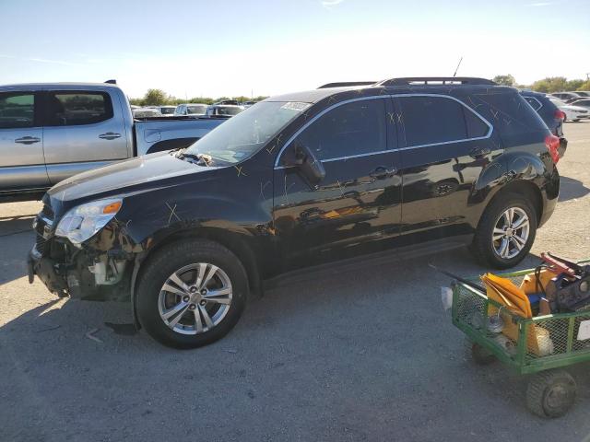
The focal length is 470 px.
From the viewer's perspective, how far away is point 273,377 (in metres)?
3.03

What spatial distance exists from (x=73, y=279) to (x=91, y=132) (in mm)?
4026

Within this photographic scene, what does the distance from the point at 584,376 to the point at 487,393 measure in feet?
2.22

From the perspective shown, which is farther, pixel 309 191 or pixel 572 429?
pixel 309 191

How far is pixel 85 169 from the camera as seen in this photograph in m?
6.67

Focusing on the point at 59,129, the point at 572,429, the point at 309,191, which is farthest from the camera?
the point at 59,129

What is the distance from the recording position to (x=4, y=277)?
186 inches

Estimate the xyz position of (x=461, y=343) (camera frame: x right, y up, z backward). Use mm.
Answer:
(1186, -877, -3359)

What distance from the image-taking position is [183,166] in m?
3.75

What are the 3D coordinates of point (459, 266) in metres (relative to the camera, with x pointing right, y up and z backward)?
(1.69, -0.47, -4.83)

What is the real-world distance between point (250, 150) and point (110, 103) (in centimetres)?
411

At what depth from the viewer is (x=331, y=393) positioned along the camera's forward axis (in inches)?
112

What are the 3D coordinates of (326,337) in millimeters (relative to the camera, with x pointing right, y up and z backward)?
(237, -870, -3516)

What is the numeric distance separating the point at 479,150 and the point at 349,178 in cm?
143

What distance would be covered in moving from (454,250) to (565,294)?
259cm

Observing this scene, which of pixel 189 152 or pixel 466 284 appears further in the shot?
pixel 189 152

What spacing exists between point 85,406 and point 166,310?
0.77 m

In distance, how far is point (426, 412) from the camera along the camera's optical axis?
265 centimetres

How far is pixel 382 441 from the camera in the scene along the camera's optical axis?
2430mm

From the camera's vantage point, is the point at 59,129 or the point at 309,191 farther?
the point at 59,129

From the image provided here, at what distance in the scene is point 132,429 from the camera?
256cm

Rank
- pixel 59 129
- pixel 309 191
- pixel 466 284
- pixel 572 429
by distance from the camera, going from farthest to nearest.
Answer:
pixel 59 129 > pixel 309 191 > pixel 466 284 > pixel 572 429

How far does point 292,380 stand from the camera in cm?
299
